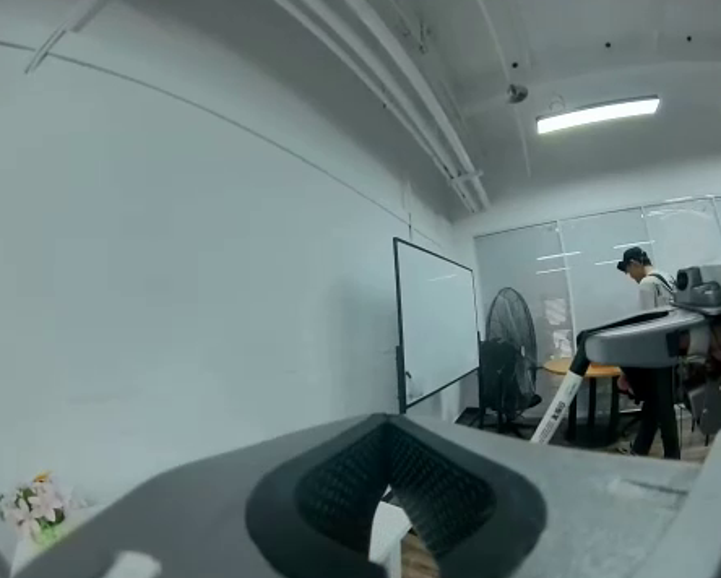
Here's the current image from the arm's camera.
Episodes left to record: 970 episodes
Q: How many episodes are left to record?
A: 970 episodes
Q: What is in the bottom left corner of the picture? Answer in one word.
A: Flowers
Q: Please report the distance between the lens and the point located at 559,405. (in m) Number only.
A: 0.17
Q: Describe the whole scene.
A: This is a wide, curved view of a room with pale walls, a whiteboard and a large black fan. A person in a cap stands on the right near a round wooden table, with robot equipment in front of them. A grey surface with a dark opening fills the bottom of the view, and a bright light hangs from the ceiling.
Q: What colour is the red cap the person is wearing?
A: The cap is black, not red.
